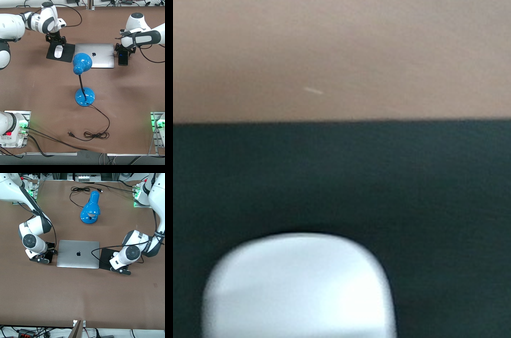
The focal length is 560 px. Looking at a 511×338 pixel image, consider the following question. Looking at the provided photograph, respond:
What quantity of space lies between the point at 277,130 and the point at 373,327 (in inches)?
2.74

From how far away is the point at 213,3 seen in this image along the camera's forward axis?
163mm

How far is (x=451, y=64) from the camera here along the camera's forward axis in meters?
0.177

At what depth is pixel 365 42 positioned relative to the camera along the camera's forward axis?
0.563ft

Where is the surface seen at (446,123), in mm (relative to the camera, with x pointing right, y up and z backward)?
(33, 15, -181)

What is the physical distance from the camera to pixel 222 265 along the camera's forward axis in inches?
7.34

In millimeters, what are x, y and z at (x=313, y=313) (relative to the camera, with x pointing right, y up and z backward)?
(-9, -45, -175)

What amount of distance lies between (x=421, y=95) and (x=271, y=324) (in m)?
0.086

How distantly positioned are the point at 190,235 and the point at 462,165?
0.303 feet

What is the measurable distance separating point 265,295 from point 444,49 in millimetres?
94

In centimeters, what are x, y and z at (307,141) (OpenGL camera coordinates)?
(-1.1, 0.9, -17.8)

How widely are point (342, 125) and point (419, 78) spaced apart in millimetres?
28

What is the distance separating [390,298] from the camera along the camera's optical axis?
197 mm

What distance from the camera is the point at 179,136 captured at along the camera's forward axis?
0.173m

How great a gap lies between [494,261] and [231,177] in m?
0.094

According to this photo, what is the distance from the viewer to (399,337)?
202 millimetres

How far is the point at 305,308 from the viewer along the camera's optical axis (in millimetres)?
174

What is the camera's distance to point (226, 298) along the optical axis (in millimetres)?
174
